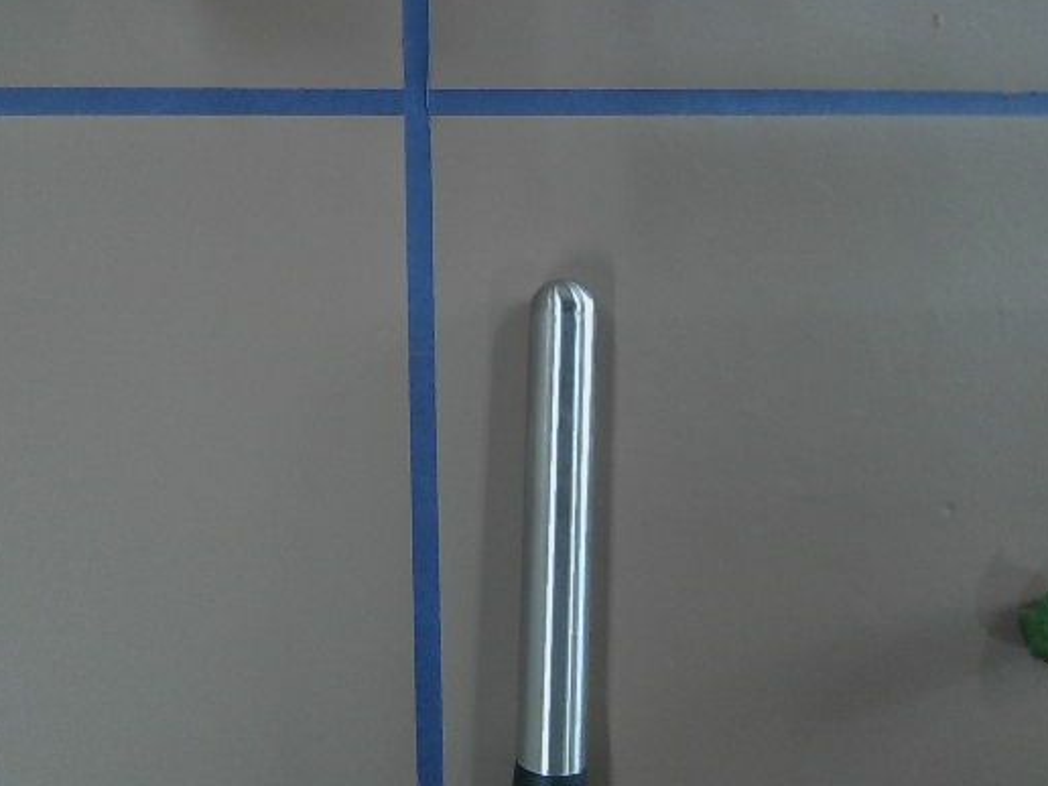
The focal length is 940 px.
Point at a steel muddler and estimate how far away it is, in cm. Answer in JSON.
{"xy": [557, 520], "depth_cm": 34.3}
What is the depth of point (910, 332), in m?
0.37
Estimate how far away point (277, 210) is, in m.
0.34
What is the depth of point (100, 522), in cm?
33.7
